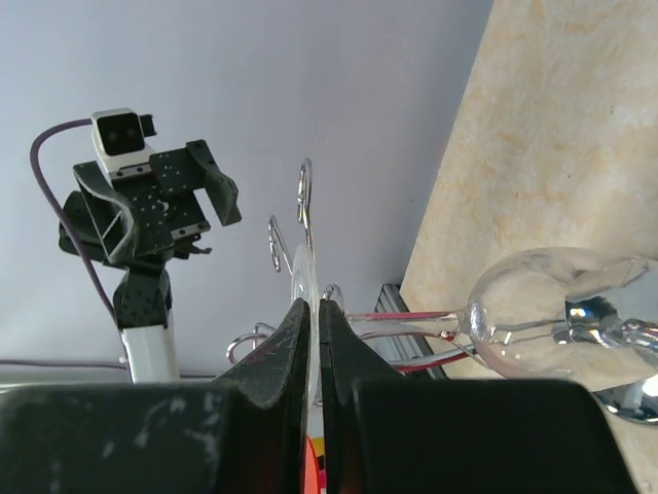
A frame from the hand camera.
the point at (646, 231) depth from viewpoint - 36.6 cm
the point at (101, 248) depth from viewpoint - 45.7 cm
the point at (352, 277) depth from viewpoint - 89.0 cm
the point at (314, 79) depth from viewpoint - 65.9 cm
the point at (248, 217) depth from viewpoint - 76.7 cm
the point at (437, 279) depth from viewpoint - 71.4 cm
